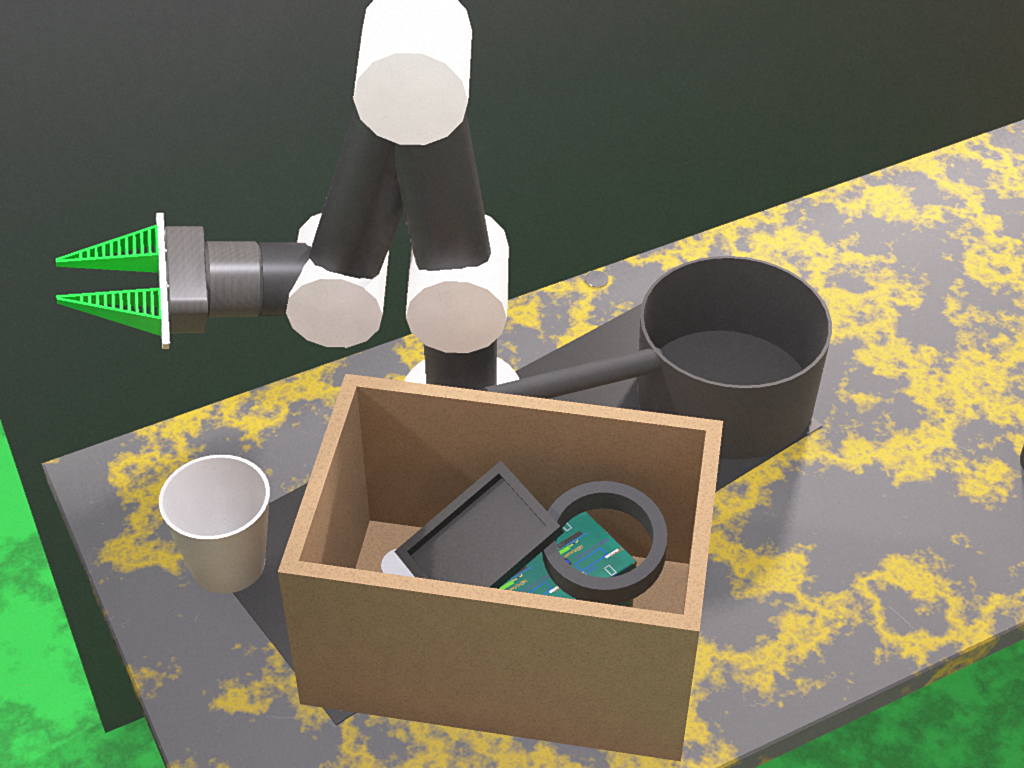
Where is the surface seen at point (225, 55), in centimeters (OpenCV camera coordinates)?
(-28.1, -32.3, 159.1)

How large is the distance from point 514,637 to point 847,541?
1.213 feet

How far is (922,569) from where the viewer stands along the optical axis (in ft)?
4.49

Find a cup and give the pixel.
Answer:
(218, 510)

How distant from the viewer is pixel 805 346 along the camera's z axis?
150.7 cm

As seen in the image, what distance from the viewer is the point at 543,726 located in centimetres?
123.6

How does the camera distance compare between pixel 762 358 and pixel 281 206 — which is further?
pixel 281 206

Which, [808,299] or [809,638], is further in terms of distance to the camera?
[808,299]

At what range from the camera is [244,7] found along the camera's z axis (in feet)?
5.14

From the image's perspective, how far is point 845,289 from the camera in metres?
1.61

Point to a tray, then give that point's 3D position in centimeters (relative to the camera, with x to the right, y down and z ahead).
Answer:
[482, 534], at (-2.3, 11.7, 126.3)

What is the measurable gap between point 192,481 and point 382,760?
283 mm

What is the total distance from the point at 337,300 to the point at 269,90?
13.77 inches

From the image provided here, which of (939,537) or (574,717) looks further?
(939,537)

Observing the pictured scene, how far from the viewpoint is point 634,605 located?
1.34m

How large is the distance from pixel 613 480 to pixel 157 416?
748 millimetres

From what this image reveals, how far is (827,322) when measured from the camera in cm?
144.2

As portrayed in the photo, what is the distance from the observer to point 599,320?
157.9 cm

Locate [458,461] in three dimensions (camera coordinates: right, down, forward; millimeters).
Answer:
(-44, 63, 1322)
